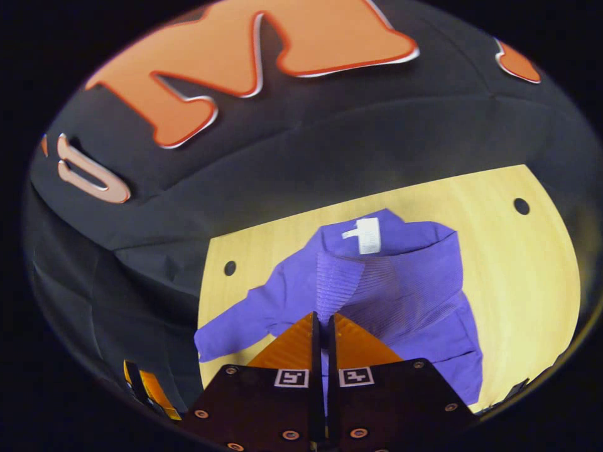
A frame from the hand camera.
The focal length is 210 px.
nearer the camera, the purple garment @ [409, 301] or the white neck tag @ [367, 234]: purple garment
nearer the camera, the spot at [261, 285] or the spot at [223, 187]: spot at [223, 187]
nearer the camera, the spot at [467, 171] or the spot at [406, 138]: spot at [406, 138]
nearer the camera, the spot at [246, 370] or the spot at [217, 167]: spot at [246, 370]
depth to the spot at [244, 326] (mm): 459
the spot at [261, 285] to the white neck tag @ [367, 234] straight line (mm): 304
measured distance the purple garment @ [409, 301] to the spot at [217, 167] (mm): 419
